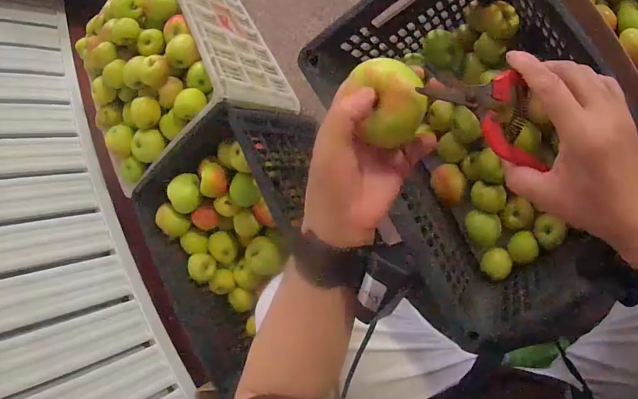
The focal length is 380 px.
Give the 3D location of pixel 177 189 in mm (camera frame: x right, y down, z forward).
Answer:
(-282, -21, 729)

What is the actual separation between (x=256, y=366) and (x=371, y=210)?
18.2 cm

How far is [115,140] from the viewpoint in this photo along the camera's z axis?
739mm

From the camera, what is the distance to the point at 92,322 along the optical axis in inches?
31.14

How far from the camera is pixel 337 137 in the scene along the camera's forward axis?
253 mm

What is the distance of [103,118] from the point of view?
0.770 meters

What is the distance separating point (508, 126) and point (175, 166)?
0.663 metres

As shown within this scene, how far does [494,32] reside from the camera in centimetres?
54.2

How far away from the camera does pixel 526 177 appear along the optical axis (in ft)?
0.735

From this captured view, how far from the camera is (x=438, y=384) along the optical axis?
15.86 inches

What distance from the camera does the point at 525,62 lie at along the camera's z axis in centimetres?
21.2

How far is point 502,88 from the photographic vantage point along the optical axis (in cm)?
22.3

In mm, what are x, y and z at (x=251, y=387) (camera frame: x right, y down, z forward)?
(-66, 181, 333)

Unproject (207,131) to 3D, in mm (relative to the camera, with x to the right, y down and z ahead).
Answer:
(-207, -127, 684)

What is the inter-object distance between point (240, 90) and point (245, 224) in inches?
10.41
